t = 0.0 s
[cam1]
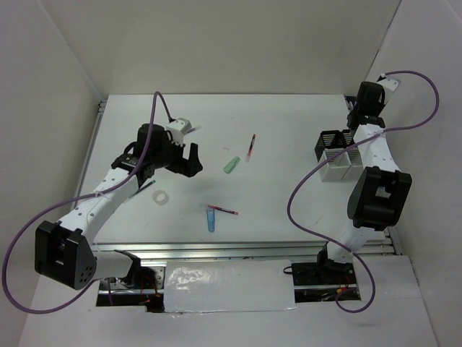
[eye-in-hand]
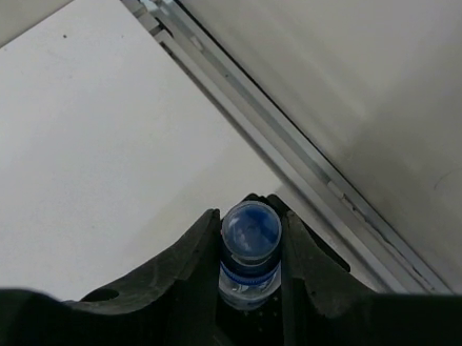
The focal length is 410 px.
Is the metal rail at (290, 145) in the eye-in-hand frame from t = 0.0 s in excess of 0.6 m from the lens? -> no
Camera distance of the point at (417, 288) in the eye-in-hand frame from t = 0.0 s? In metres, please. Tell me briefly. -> Close to 0.364 m.
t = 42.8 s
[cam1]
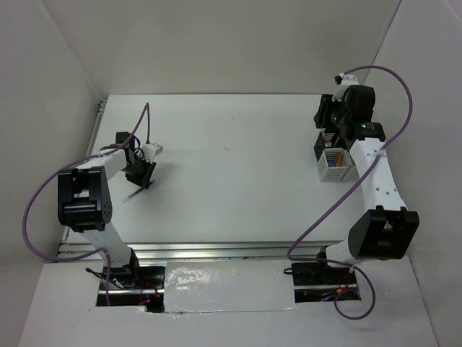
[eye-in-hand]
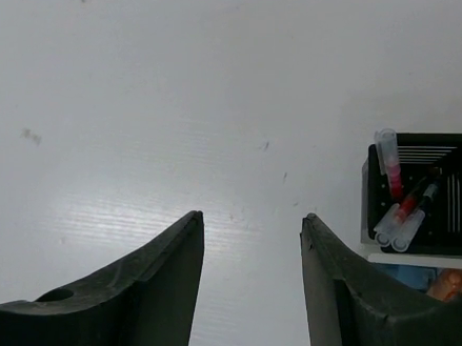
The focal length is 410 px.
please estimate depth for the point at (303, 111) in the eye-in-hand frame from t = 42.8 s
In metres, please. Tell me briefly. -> 0.413 m or so.
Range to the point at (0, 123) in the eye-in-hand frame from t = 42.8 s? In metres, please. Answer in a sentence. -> The point at (0, 123) in the eye-in-hand frame from t = 42.8 s sits about 0.481 m away.
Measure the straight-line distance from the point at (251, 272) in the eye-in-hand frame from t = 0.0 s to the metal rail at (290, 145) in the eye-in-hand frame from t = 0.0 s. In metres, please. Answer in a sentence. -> The distance is about 0.312 m.
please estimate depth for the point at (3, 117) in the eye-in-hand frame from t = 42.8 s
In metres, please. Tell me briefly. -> 0.482 m.
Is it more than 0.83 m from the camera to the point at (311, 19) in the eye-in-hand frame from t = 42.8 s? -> no
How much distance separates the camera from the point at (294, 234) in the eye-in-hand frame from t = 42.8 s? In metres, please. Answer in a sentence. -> The camera is 0.396 m from the point at (294, 234) in the eye-in-hand frame from t = 42.8 s.
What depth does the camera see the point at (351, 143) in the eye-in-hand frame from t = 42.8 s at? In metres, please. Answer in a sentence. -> I'd estimate 0.399 m.
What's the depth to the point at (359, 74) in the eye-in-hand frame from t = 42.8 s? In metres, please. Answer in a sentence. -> The point at (359, 74) in the eye-in-hand frame from t = 42.8 s sits about 0.408 m away.
